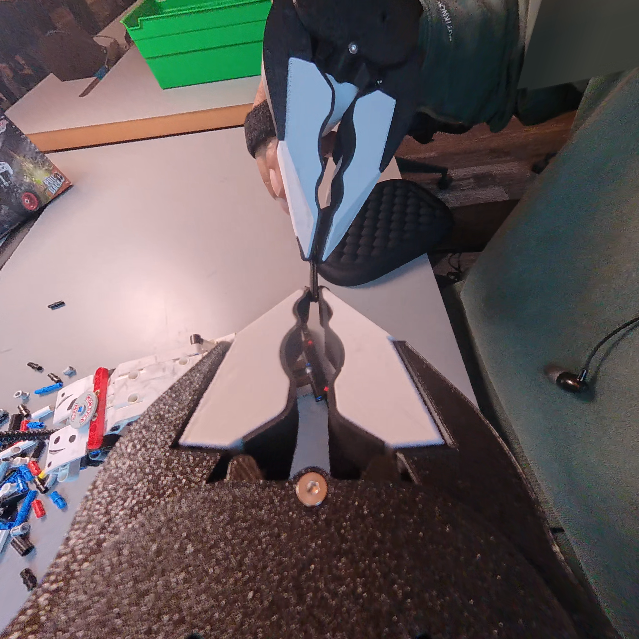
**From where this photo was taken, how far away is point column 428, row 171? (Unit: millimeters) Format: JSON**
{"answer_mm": 1407}

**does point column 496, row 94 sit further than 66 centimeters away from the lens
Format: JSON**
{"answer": false}

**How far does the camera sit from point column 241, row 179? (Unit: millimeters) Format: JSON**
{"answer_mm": 433}

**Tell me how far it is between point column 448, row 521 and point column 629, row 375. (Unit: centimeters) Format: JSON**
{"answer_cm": 18}

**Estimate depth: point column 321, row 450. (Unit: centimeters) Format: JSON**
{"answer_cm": 22}

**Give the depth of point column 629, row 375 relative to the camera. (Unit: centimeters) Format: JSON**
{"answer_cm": 15}

